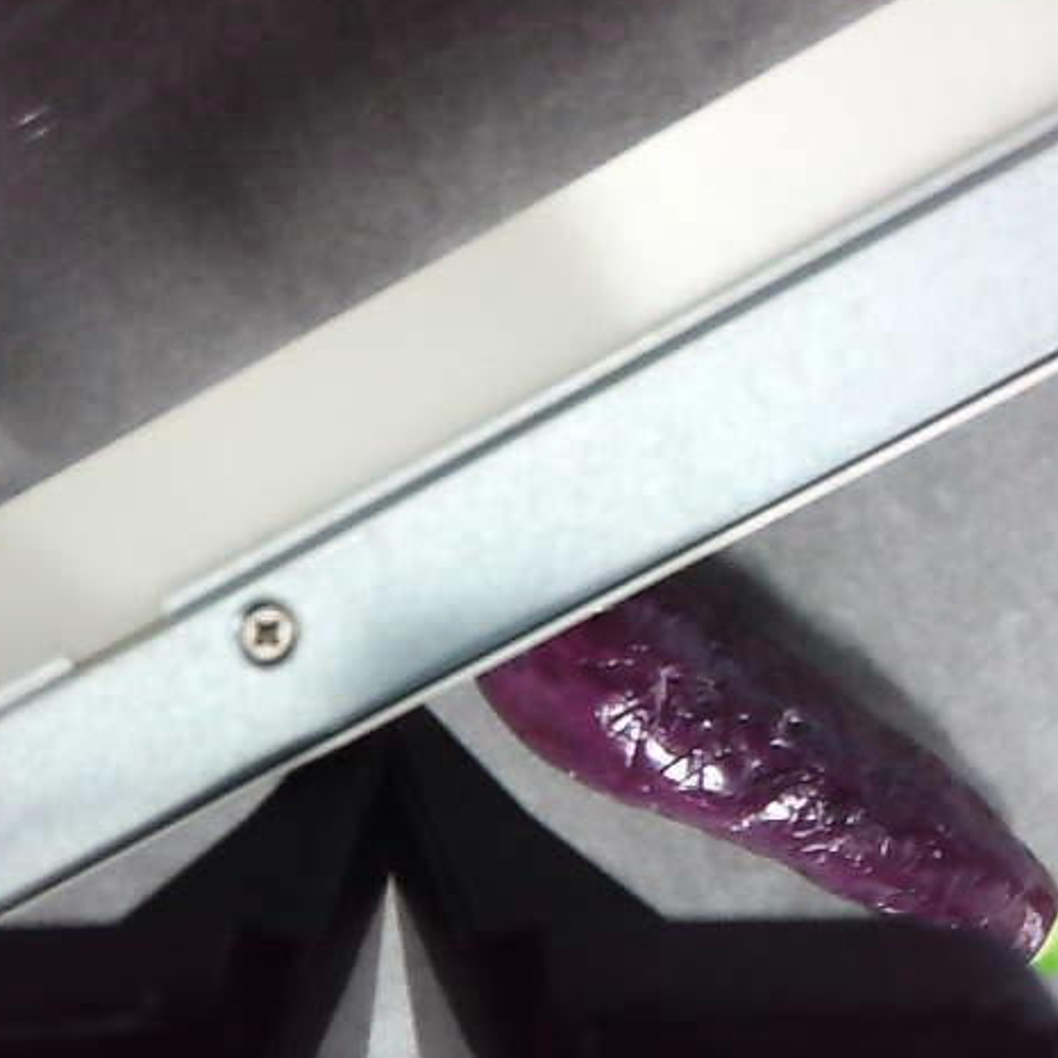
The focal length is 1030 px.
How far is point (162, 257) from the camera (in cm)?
19.9
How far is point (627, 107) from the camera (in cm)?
19.1
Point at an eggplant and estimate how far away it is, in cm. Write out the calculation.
Location: (666, 704)
Edges: (753, 849), (843, 697)
Apparent size = sqrt((843 - 753)**2 + (849 - 697)**2) = 177 px
Physical size ~ 3.5 cm
Depth = focal length * physical size / apparent size = 1030 * 3.5 / 177 = 20.4 cm
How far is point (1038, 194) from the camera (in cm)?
9.9
